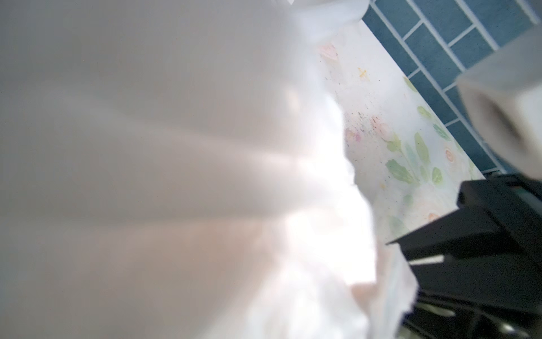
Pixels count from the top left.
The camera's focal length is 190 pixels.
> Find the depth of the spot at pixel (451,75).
Approx. 36.0 centimeters
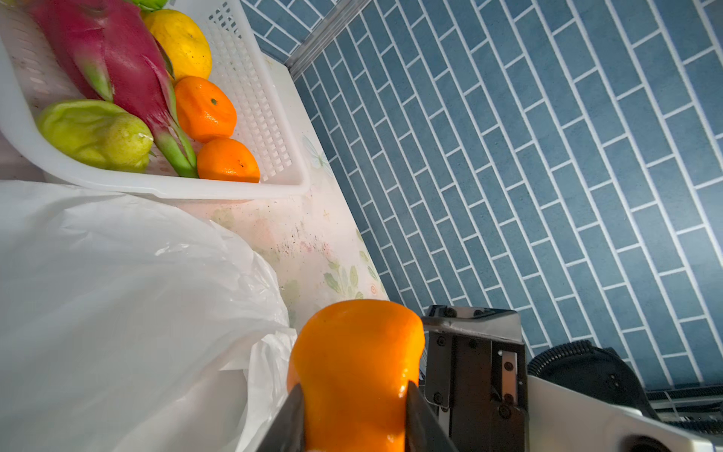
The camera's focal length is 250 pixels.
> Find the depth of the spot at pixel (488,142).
Approx. 56.1 centimeters
